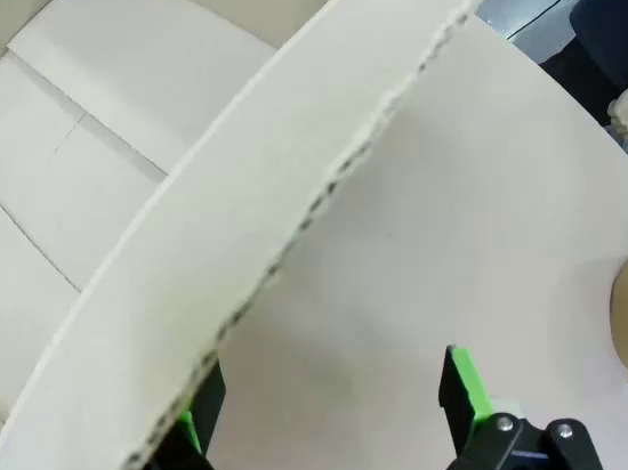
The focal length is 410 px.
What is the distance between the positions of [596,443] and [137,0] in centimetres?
54.1

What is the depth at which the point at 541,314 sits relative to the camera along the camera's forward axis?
27.0 cm

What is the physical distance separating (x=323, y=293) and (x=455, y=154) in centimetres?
14.0

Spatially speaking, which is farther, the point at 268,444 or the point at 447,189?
the point at 447,189

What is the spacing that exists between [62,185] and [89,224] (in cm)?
3.8

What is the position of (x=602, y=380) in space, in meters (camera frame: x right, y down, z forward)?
(0.243, 0.121, 0.267)

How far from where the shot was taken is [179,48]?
27.5 cm

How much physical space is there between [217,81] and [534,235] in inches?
10.32

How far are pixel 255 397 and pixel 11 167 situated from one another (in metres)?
0.244

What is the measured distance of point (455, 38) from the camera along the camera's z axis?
30.7 centimetres

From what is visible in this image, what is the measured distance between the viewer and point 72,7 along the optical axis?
10.70 inches

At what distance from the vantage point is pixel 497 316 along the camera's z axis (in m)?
0.266

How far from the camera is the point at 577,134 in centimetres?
30.4

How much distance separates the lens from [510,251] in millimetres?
276

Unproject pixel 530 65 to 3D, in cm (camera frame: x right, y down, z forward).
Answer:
(19.6, -15.4, 31.1)

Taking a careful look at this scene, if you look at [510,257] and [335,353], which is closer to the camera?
[335,353]

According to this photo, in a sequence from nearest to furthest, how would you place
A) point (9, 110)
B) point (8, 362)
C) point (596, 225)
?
1. point (8, 362)
2. point (9, 110)
3. point (596, 225)

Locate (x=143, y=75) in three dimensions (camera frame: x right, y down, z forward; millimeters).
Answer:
(-126, -118, 268)

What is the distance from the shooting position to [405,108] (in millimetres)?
286

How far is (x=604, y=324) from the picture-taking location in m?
0.275

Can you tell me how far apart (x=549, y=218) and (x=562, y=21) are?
1822mm

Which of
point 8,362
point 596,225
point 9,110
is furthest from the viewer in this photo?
point 596,225
